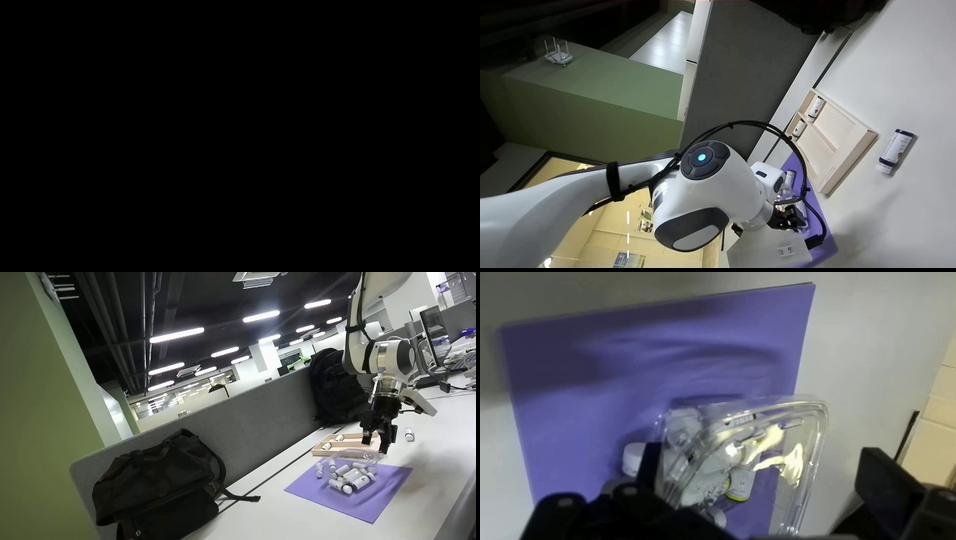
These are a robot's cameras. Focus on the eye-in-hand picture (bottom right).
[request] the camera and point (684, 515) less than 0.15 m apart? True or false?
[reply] True.
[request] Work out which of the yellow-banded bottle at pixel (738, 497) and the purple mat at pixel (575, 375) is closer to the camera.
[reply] Looks like the purple mat.
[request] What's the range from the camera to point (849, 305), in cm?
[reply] Close to 40.2 cm.
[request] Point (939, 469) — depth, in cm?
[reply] I'd say 417.2 cm.
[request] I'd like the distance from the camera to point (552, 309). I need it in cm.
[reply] I'd say 16.3 cm.
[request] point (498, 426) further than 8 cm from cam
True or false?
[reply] True.
